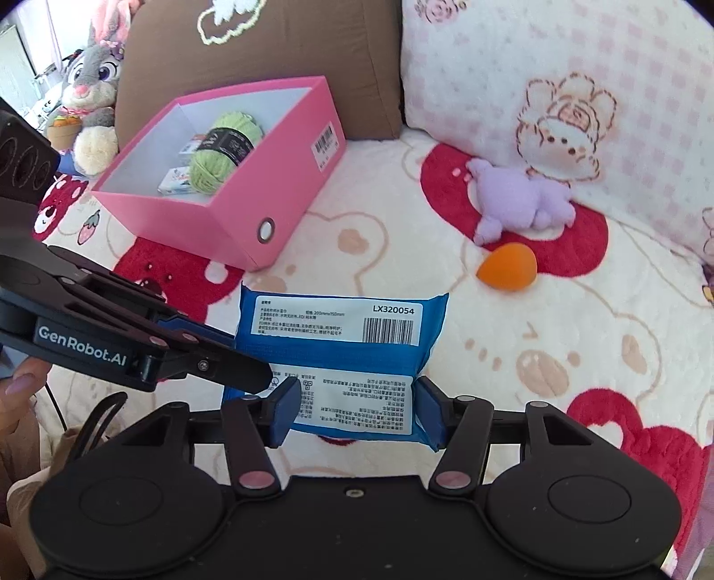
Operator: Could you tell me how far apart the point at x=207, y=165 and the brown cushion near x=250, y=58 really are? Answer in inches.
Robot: ~6.1 inches.
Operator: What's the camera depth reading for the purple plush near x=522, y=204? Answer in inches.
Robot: ~10.7 inches.
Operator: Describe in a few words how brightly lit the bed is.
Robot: Brightly and fairly evenly lit
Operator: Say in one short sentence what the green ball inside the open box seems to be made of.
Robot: It seems to be made of yarn.
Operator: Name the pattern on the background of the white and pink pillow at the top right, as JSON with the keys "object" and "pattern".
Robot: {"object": "pillow", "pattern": "checked"}
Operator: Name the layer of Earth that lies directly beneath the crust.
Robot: The mantle
